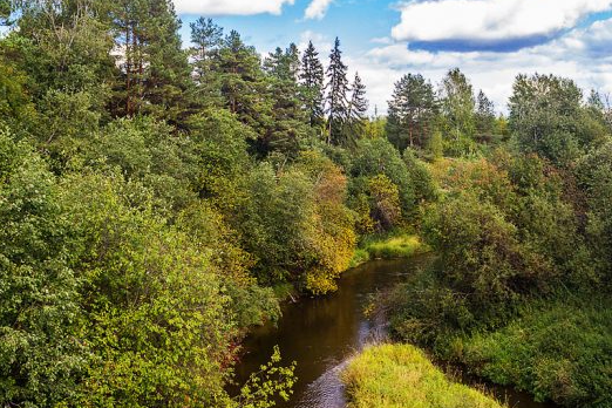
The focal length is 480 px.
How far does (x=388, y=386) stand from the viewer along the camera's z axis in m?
23.8

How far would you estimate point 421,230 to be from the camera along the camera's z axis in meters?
33.2

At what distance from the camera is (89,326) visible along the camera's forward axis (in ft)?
51.2

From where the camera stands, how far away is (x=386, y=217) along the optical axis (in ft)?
193

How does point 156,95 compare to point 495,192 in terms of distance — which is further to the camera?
point 156,95

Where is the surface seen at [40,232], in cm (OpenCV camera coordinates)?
(-760, 80, 1417)

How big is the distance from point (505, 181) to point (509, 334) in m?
10.7

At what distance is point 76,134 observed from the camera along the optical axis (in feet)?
96.7

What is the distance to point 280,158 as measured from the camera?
49.9m

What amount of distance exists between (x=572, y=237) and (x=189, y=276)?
978 inches

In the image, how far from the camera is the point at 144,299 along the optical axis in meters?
17.2

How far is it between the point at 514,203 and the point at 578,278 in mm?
6193

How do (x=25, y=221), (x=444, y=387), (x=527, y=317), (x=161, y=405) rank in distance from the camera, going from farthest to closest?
(x=527, y=317) > (x=444, y=387) > (x=161, y=405) > (x=25, y=221)

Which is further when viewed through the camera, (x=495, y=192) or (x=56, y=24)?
(x=56, y=24)

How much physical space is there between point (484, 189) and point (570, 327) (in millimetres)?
10667

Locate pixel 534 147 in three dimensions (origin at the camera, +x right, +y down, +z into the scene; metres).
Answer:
(18.49, -4.61, 37.26)

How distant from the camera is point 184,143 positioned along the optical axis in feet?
111

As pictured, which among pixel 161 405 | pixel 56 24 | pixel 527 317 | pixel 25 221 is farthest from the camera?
pixel 56 24

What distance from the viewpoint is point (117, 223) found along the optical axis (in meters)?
17.3

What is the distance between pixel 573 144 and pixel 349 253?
938 inches

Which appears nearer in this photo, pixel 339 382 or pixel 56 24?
pixel 339 382

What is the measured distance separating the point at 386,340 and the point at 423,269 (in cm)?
692

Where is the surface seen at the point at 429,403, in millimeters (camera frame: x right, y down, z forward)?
(5807, 9278, 22409)
